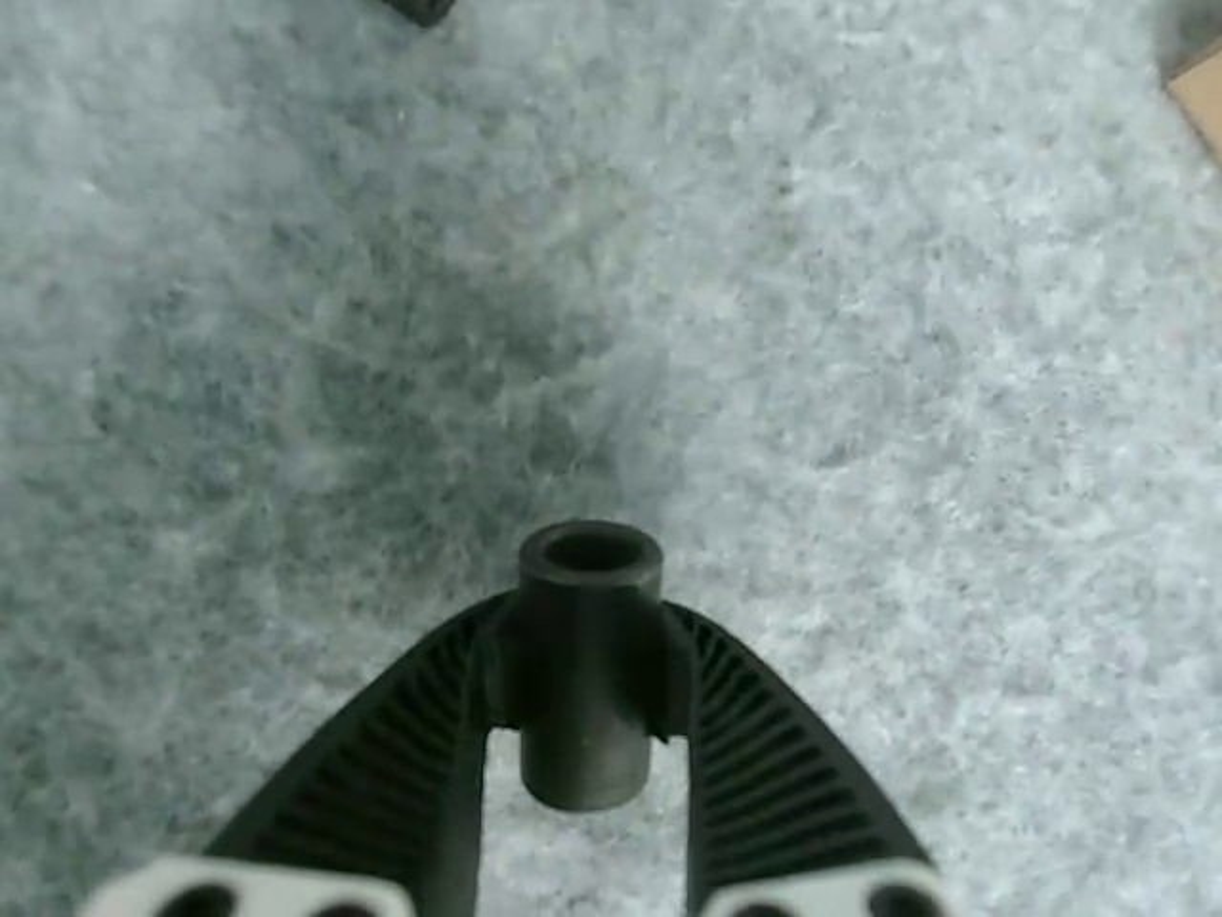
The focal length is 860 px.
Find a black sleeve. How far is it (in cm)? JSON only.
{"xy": [587, 688], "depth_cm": 10.8}
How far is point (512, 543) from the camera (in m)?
0.14
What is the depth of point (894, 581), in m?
0.16
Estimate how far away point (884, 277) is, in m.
0.17
